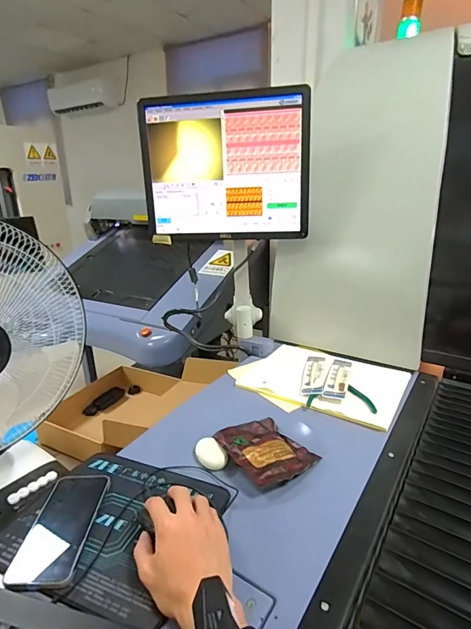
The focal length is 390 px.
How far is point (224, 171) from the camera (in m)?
0.837
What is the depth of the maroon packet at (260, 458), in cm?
64.6
